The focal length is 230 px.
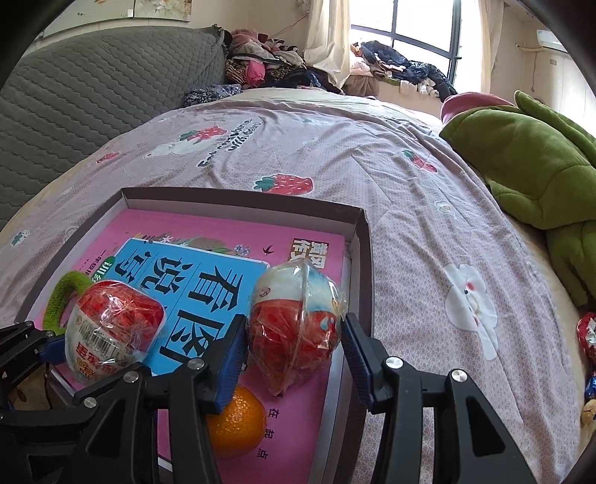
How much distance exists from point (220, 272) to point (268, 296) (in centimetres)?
8.7

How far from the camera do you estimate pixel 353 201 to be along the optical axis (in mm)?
257

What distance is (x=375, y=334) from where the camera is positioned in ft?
0.477

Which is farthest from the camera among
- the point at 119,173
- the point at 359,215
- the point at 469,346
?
the point at 119,173

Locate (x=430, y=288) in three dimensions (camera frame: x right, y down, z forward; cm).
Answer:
(11.5, 2.4, 17.1)

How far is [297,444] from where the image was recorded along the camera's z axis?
9.2 cm

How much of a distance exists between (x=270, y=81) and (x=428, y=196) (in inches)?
64.04

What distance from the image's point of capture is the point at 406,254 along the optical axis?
199mm

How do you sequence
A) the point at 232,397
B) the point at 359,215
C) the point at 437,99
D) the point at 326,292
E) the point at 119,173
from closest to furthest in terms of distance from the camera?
the point at 232,397
the point at 326,292
the point at 359,215
the point at 119,173
the point at 437,99

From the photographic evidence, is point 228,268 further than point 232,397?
Yes

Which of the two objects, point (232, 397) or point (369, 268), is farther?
point (369, 268)

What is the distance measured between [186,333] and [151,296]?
0.161ft

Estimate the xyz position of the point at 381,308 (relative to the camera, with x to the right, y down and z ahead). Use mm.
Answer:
(64, 36, 160)

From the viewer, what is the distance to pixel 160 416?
97 mm

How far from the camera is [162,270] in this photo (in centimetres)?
17.3

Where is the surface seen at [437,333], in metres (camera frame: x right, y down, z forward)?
(0.106, 0.054, 0.141)

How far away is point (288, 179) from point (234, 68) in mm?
1614

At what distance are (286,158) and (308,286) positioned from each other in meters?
0.282

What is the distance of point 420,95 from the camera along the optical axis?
1.725 metres

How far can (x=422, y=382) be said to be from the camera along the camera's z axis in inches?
2.59

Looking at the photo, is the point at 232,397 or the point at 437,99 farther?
the point at 437,99

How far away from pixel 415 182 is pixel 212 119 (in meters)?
0.525

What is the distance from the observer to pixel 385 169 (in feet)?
1.040
